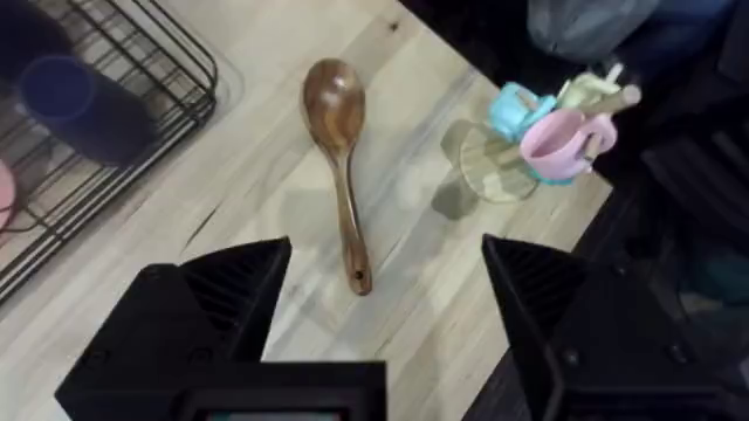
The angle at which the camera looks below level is 78°.
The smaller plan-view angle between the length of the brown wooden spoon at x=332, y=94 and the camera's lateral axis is 87°.
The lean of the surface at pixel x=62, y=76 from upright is 87°.
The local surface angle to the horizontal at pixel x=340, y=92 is 10°.
